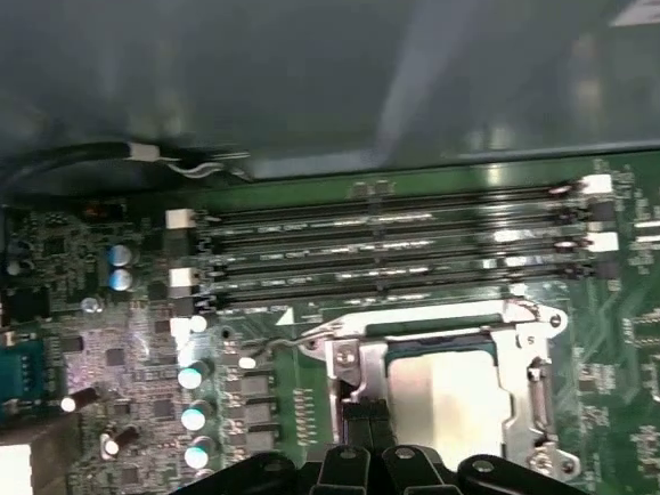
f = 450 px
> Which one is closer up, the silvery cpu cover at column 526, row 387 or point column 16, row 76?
point column 16, row 76
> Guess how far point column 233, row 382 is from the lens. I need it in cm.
17.1 centimetres
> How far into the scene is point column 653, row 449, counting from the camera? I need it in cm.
17.1 centimetres
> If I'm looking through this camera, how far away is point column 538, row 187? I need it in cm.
17.1 centimetres
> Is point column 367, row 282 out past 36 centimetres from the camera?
no
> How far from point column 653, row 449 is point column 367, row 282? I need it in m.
0.129 metres
